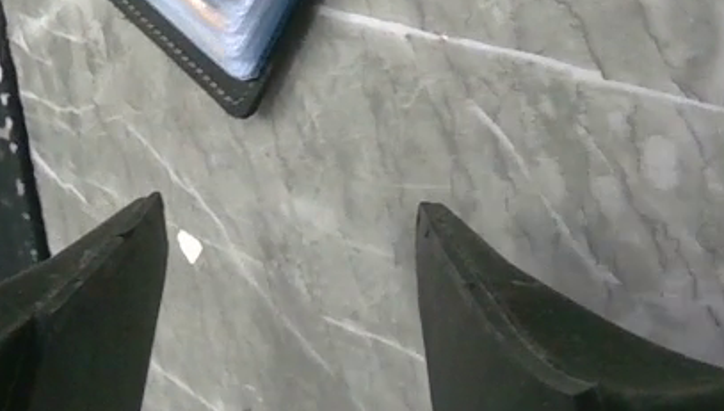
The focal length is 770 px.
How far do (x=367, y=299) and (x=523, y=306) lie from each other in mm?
102

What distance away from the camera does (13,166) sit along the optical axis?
0.269 meters

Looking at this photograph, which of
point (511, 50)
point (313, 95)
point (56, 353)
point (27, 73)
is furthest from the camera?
point (27, 73)

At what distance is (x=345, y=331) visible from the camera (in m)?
0.201

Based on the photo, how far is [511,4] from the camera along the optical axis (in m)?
0.154

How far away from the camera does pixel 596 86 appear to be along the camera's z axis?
0.149 meters

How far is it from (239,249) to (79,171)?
0.071 m

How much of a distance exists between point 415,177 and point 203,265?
0.079 metres

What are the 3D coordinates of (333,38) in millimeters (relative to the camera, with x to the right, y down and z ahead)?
(-7, -40, 179)

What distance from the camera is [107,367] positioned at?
110 mm

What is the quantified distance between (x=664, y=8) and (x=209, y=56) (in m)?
0.103

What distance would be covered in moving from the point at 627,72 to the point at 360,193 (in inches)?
2.71

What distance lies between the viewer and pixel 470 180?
170 mm

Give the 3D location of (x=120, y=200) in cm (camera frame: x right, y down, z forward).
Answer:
(-7.6, -0.2, 24.0)

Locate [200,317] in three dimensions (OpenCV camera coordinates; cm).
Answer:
(-4.8, 3.3, 23.1)

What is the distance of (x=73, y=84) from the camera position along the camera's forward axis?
239mm

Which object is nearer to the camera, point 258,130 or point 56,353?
point 56,353

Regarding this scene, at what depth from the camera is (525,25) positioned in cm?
15.3

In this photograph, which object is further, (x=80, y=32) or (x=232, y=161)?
(x=80, y=32)

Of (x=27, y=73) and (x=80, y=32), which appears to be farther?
(x=27, y=73)

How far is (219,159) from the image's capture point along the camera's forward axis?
0.211 meters

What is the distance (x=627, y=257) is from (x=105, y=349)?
100 mm

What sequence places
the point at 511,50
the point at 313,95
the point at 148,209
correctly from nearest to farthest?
the point at 148,209, the point at 511,50, the point at 313,95
